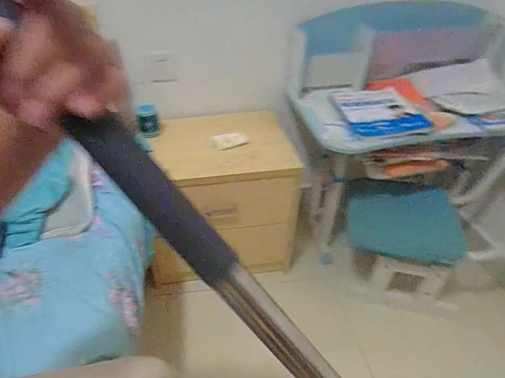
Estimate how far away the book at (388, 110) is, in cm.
103.8
